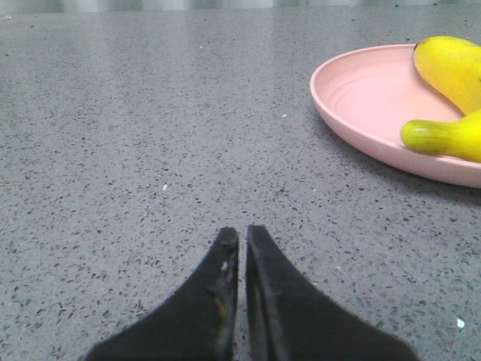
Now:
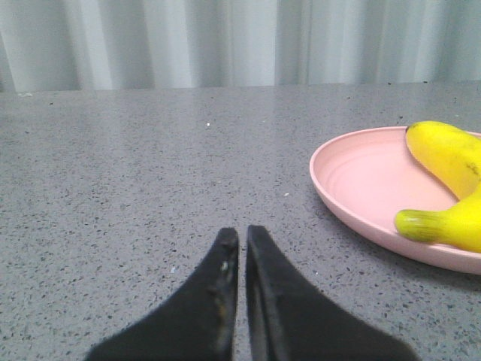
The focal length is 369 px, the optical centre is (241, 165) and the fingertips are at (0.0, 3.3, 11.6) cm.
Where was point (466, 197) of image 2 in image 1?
[474, 111]
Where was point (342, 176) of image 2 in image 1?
[345, 94]
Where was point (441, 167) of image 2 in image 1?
[450, 84]
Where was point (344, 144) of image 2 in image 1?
[348, 63]
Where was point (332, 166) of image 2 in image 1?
[335, 85]
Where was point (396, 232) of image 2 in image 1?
[401, 144]
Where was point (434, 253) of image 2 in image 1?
[440, 166]
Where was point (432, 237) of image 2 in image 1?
[441, 148]
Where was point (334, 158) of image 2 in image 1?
[336, 77]
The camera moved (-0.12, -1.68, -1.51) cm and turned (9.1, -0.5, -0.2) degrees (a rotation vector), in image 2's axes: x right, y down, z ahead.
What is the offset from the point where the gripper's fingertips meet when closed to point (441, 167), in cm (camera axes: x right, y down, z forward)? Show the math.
In image 1: (450, 84)
Lens distortion: small, but the point shifts too little to triangulate reliably
Depth by eye ≈ 30.0 cm
Right of the camera ≈ 16.1 cm
Down from the camera ≈ 0.1 cm
Offset = (right, down, depth) - fingertips = (16.1, 0.1, 30.0) - (0.0, 3.3, 11.6) = (16.1, -3.2, 18.4) cm
Between the fingers? no
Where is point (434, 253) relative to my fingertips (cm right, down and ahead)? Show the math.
In image 1: (440, 166)
Lens distortion: small
With the camera's turn undone = (440, 166) rotated by (-9.1, 0.5, 0.2) degrees = (447, 226)
Disparity in y = 226 - 253 = -27 px
Pixels from centre = 226 - 165 = 61 px
Depth = (focal length * move down - pixels from centre * move ahead) / disparity = (369 * (-1.68) - 61 * (-1.51)) / (-27) = (-619.92 - (-92.11)) / (-27) = -527.81 / (-27) = 19.5 cm
Right of the camera ≈ 10.0 cm
Down from the camera ≈ 4.6 cm
Offset = (right, down, depth) - fingertips = (10.0, 4.6, 19.5) - (0.0, 3.3, 11.6) = (10.0, 1.3, 7.9) cm
Between the fingers? no
